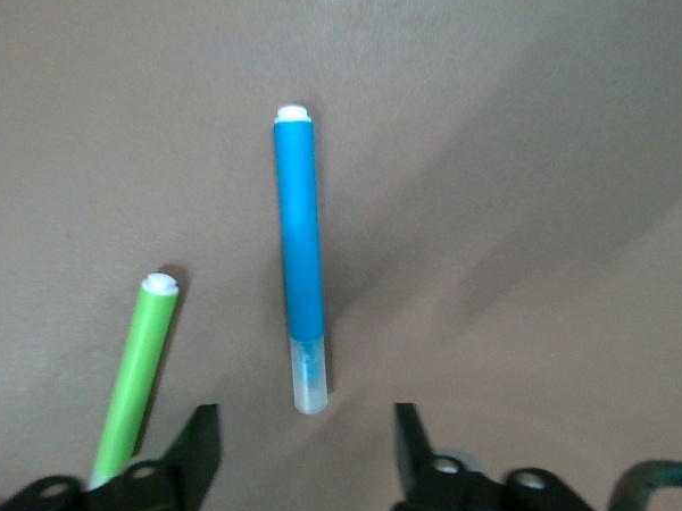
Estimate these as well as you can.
Prompt: need distance the green pen at (139, 368) to the blue marker at (302, 256)
Report lengths in centimetres. Tell me briefly.
Response: Around 8.5 centimeters.

Prompt: Say the depth of the blue marker at (302, 256). Report lengths in centimetres. Tell me briefly.
Response: Roughly 18.2 centimeters.

Prompt: what depth is the green pen at (139, 368) at
Report lengths in centimetres. Answer in a sentence.
Response: The depth is 18.4 centimeters.

Prompt: Of the point at (477, 24) and the point at (413, 421), is the latter farther from the camera? (yes/no)
Response: no

Prompt: Quick one: depth of the point at (25, 199), in centimetres? Answer in a sentence.
Response: That's 18.2 centimeters.

Prompt: From where this photo was taken, how far away is the point at (331, 40), in centimetres? Tell me briefly.
Response: Roughly 17.8 centimeters.

Prompt: Distance from the point at (429, 22) to the point at (25, 199), in centimetres? Answer in a sentence.
Response: My estimate is 18.3 centimeters.

Prompt: What's the depth to the point at (225, 124), in centimetres? Answer in a sentence.
Response: It's roughly 18.1 centimeters from the lens.

